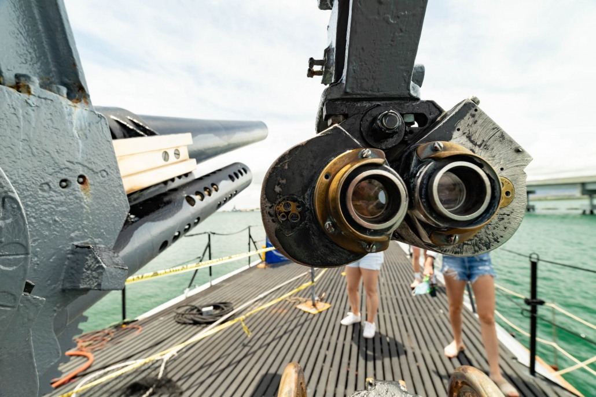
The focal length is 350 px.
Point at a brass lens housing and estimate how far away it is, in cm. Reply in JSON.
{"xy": [360, 200], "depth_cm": 26.8}
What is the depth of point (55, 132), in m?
0.285
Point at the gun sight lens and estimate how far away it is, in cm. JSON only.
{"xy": [460, 191], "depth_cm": 27.3}
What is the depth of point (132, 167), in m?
0.388
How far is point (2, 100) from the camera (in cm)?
25.9
